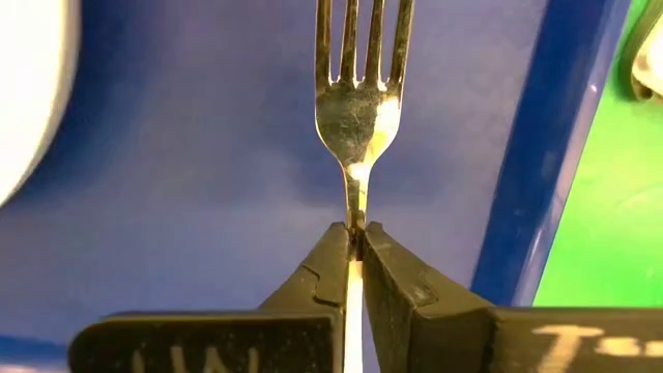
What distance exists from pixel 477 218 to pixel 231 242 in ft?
0.432

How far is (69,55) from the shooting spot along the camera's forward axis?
0.405ft

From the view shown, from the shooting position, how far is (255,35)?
0.527ft

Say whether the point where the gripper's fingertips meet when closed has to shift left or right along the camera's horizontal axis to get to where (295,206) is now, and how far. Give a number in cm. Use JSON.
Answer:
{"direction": "left", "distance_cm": 2.9}

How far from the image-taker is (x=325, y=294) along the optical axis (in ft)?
0.204

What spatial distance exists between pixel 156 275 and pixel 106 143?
0.077 meters

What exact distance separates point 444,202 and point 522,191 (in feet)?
0.126

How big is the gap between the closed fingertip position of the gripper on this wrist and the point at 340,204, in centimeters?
6.8

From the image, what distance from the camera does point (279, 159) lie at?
172 mm

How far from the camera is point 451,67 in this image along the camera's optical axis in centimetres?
16.0

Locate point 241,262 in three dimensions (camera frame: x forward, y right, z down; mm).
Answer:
(187, -49, 44)

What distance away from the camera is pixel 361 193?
99 millimetres

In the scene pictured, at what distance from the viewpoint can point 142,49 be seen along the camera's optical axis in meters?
0.163

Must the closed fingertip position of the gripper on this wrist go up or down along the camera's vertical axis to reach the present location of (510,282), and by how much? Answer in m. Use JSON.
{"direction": "down", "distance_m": 0.035}

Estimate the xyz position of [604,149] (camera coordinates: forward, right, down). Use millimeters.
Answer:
(161, 132, -16)

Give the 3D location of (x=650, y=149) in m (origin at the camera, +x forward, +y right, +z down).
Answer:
(0.159, 0.152, -0.016)

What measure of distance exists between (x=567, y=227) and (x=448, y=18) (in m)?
0.121

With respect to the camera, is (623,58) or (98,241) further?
(98,241)

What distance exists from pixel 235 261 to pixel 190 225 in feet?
0.104

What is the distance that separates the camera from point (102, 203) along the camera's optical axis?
181mm

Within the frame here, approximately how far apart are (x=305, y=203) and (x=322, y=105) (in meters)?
0.086

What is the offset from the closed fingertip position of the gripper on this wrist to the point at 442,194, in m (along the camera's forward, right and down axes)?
(0.064, 0.048, -0.013)

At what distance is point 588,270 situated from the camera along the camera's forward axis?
0.577ft

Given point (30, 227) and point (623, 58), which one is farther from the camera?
point (30, 227)
